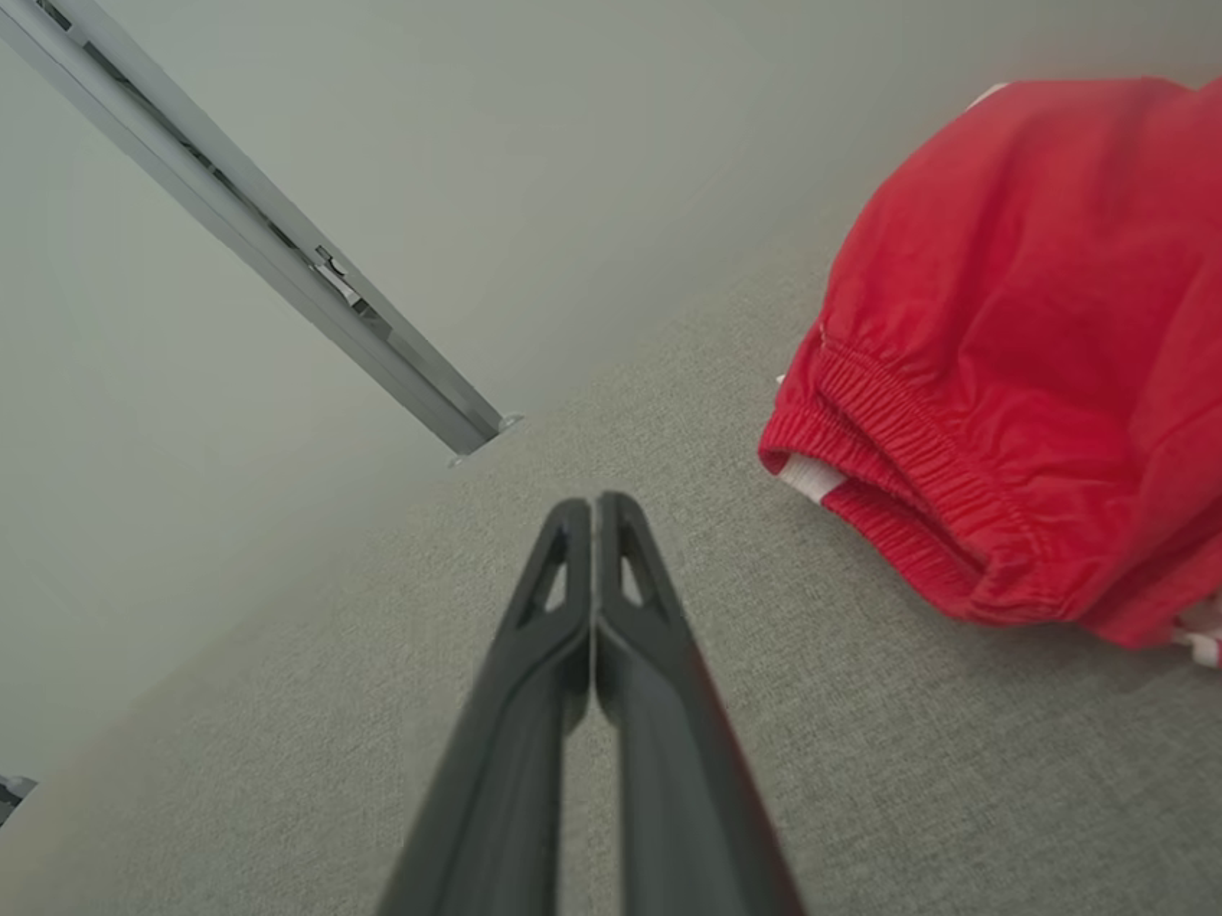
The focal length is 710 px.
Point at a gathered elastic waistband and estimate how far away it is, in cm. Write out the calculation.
Location: (904, 457)
Edge pixels: (822, 405), (1064, 618)
Apparent size = sqrt((1064 - 822)^2 + (618 - 405)^2) = 322 px
Physical size ≈ 9.1 cm
Distance = focal length * physical size / apparent size = 710 * 9.1 / 322 = 20.1 cm
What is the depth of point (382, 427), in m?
0.798
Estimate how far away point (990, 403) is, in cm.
19.7
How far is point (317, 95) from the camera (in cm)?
61.3
